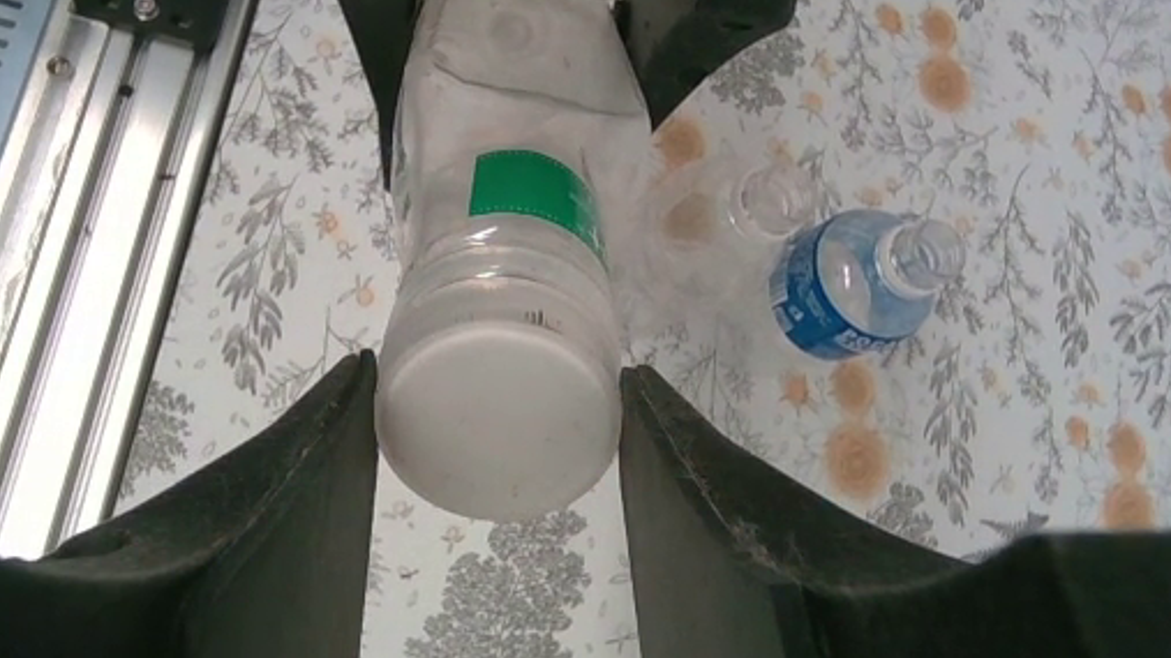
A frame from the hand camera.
From this photo, how wide is the blue-label bottle?
Around 0.06 meters.
What would the blue-label bottle measure tip to tip?
Around 0.09 meters.
how far away is the blue-label bottle from the camera in this shot
Around 0.40 meters.
